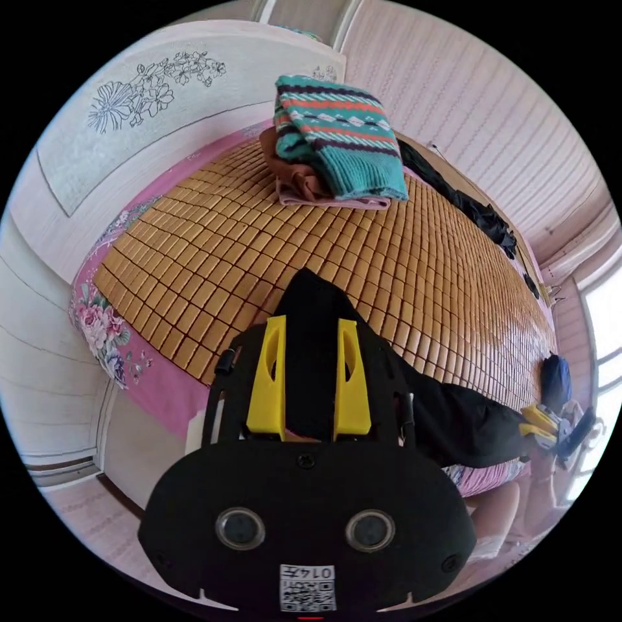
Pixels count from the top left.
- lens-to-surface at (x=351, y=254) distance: 26 centimetres
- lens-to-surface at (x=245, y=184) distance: 28 centimetres
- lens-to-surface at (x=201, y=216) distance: 24 centimetres
